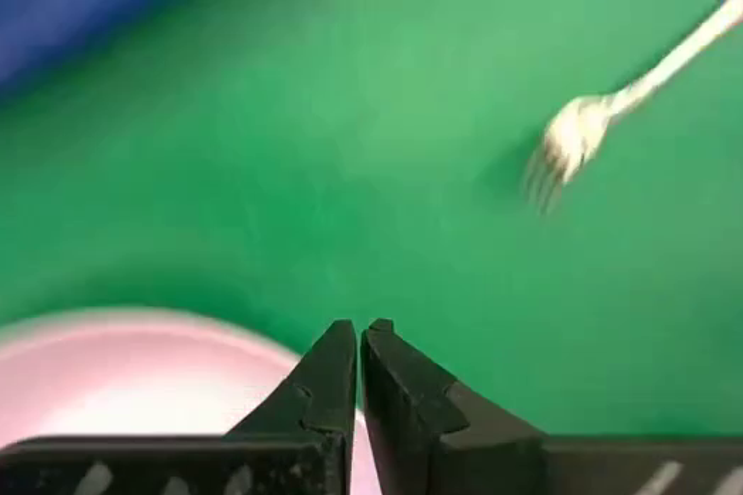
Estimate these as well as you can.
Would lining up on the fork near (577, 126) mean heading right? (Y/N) Y
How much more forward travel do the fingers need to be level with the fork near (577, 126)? about 13.6 centimeters
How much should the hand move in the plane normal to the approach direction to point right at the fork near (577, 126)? right: 11.7 centimeters / up: 4.0 centimeters
